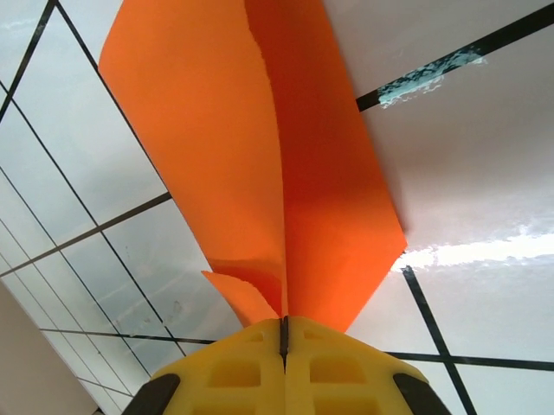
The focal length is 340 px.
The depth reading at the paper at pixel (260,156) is 12cm.
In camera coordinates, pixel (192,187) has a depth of 16cm.
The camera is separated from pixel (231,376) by 7cm.
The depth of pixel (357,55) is 10cm.
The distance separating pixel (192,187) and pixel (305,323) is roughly 9cm.
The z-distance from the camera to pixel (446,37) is 8cm.
